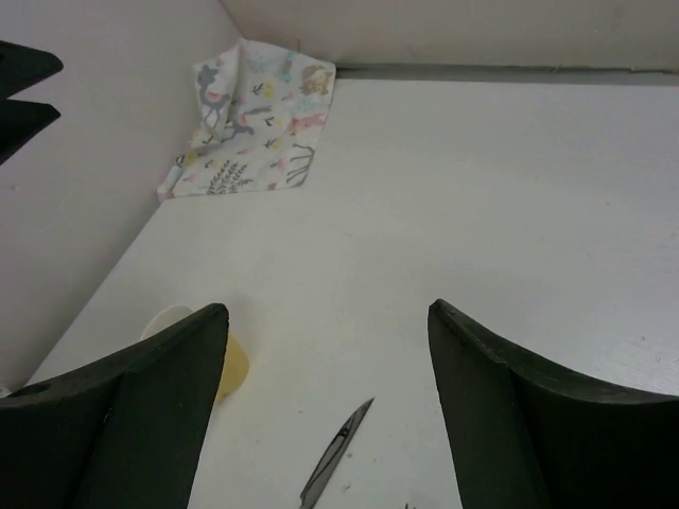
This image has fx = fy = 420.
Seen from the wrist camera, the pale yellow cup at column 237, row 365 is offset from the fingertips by 10.9 cm to the left.
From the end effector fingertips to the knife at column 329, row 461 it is 29.6 cm.
